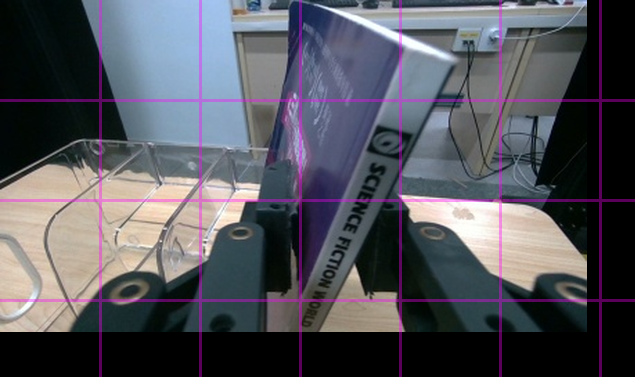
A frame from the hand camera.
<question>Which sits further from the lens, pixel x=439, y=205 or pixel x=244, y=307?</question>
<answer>pixel x=439, y=205</answer>
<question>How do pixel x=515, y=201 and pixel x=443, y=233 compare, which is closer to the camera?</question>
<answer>pixel x=443, y=233</answer>
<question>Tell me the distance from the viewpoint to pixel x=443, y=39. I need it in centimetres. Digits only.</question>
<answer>125.3</answer>
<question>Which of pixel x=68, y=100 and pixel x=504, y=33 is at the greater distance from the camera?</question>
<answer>pixel x=68, y=100</answer>
